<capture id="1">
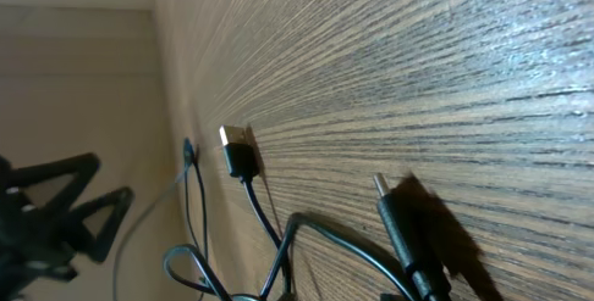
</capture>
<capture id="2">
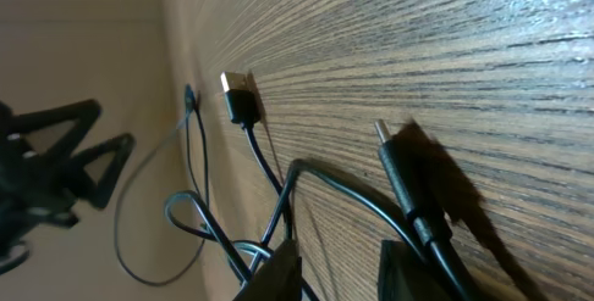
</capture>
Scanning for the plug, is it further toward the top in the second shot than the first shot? Yes.
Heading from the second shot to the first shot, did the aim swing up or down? Up.
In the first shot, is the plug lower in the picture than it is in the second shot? Yes.
